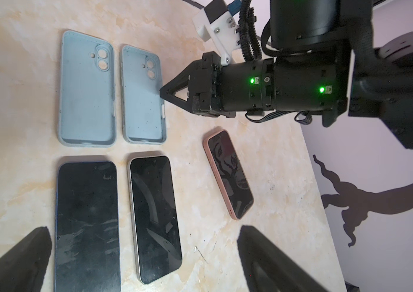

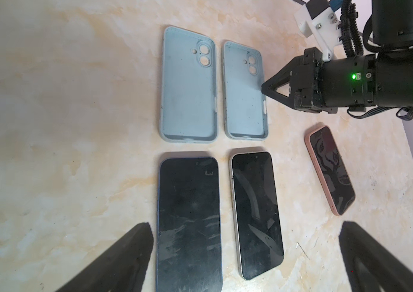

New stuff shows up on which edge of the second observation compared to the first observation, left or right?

left

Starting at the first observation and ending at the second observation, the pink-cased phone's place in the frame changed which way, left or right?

right

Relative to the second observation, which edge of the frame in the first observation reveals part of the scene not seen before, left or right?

right

